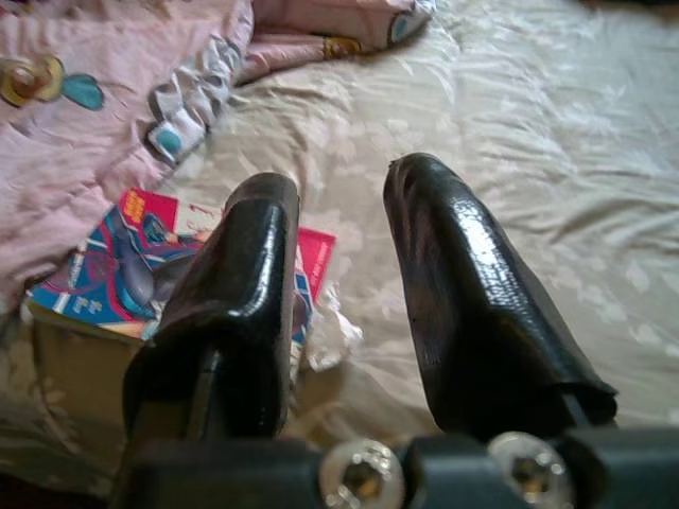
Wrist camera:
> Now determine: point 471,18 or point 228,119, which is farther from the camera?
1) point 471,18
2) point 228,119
1
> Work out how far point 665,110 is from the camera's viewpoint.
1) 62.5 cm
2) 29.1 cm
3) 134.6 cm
1
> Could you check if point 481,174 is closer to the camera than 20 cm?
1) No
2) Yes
1
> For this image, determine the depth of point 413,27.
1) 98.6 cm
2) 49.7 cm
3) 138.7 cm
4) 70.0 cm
4
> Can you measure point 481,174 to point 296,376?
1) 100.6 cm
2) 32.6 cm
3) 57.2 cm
2
